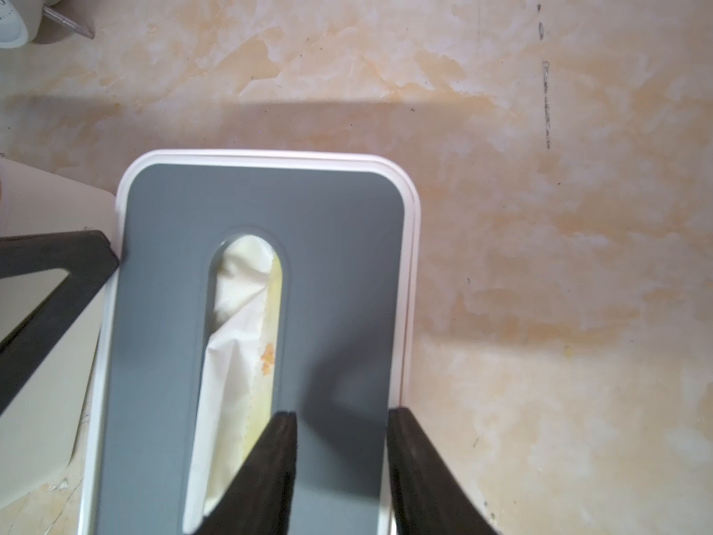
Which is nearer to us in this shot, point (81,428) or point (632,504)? Point (632,504).
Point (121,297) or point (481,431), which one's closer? Point (121,297).
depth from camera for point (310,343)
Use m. About 0.107m.
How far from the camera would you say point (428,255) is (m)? About 0.161m.
